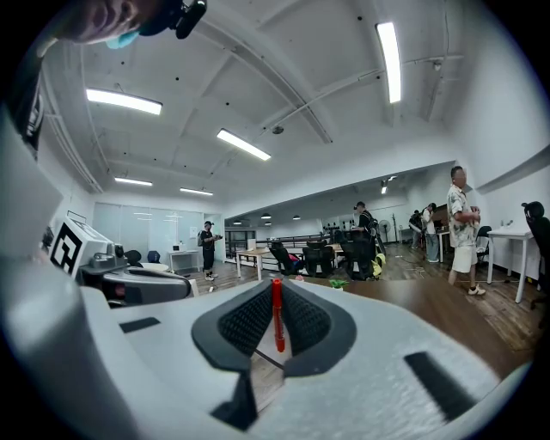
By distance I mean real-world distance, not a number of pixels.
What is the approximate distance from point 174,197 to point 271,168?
4.28 metres

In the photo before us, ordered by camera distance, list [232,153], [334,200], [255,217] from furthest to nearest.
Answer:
[255,217] > [334,200] > [232,153]

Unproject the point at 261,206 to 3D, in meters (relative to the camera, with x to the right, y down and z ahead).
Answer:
(-0.534, -0.334, 4.607)

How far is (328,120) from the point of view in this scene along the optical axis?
2400 mm

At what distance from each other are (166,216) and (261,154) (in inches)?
184.89

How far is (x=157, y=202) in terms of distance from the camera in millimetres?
4133

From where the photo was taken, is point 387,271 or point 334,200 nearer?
point 387,271

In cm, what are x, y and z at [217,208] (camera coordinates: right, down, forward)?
(-286.0, -36.7, 596.0)

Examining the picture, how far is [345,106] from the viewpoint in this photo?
6.445 feet

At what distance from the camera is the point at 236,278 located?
3340 millimetres

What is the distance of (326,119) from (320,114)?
19.8 centimetres

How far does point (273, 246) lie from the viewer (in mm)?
2634

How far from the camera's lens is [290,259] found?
8.316ft

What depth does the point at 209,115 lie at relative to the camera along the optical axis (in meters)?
2.23

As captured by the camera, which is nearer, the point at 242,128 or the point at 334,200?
the point at 242,128

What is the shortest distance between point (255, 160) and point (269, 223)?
10.375 ft

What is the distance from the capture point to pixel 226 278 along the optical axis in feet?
11.31

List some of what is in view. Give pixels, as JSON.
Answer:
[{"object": "slim red pen", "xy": [278, 323]}]
